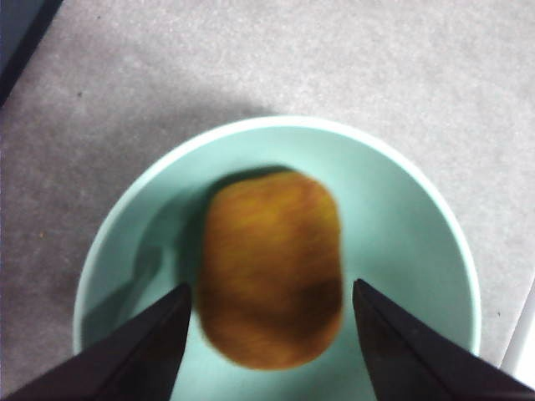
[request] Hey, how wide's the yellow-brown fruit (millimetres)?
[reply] 48 millimeters
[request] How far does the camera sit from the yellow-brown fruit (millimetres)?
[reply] 120 millimeters
